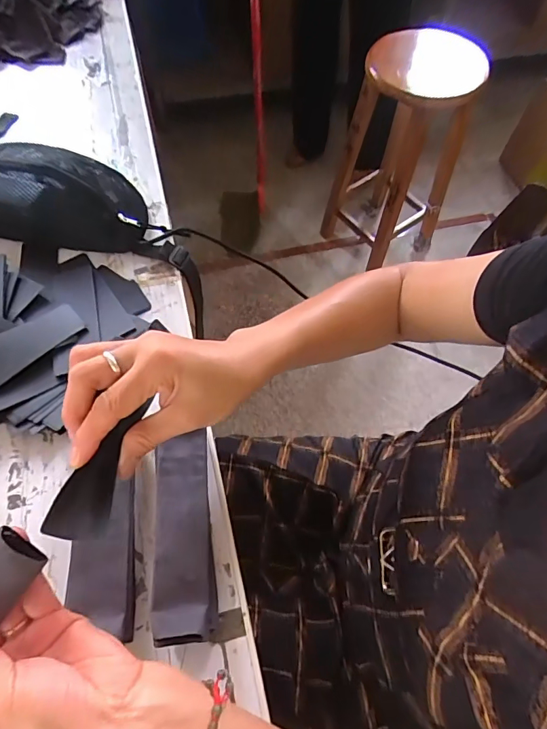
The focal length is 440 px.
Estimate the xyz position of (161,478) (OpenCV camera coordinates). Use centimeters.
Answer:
(-10.2, 10.4, 39.7)

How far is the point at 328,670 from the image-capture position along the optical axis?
46.9 centimetres

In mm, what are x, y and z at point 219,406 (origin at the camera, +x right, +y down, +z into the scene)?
(-37, 29, 299)

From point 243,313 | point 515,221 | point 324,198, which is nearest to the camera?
point 243,313

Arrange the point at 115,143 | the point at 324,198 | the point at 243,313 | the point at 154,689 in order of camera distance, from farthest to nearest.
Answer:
1. the point at 324,198
2. the point at 243,313
3. the point at 115,143
4. the point at 154,689

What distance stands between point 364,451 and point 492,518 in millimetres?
321

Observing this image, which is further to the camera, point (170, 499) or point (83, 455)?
point (170, 499)

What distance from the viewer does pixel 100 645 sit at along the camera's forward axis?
0.257m

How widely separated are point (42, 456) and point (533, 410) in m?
0.430

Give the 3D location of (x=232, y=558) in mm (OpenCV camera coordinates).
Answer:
(-38, 179, 402)

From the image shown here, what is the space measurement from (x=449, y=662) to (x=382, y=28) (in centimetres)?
184.3

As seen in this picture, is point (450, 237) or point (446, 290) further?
point (450, 237)

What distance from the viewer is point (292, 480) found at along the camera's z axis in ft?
1.785

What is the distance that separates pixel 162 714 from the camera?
0.238 meters

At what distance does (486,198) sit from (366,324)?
1610mm

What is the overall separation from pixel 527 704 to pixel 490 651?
0.029 meters

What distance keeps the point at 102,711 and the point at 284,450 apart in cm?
36.9

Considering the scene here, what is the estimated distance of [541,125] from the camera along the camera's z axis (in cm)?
144.9

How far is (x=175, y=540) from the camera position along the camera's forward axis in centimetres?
37.8

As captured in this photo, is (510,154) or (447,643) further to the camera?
(510,154)

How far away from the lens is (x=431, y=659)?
266 millimetres

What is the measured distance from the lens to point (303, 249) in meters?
1.593

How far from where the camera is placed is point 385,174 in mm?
1528
